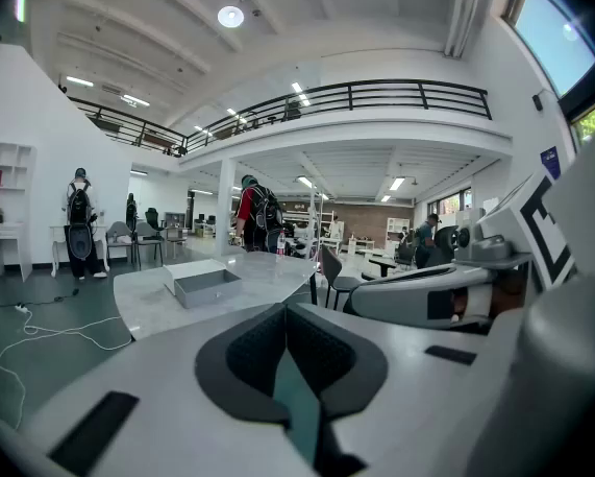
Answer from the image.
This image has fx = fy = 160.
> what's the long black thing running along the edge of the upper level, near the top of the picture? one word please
railing
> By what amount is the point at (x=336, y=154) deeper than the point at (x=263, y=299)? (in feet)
8.5 feet
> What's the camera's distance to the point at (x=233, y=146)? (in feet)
9.7 feet
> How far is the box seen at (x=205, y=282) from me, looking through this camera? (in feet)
1.9 feet
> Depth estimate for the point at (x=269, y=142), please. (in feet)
8.6 feet
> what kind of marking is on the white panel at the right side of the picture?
it has a thick black angular marking on a white background.
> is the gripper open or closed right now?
the gripper is open, with a gap between its two black fingers.
